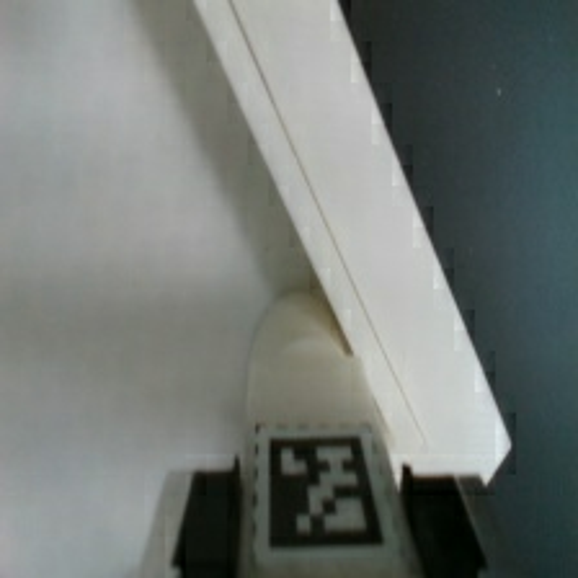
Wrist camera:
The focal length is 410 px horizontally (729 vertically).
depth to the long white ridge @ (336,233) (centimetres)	10.9
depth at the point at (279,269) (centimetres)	13.6
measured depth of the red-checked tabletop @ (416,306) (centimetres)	not in the image
